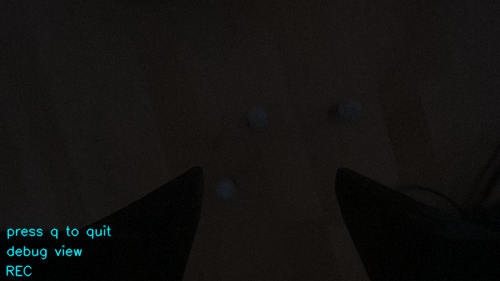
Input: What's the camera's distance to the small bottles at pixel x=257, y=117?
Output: 0.223 m
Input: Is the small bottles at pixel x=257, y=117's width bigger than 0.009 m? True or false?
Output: true
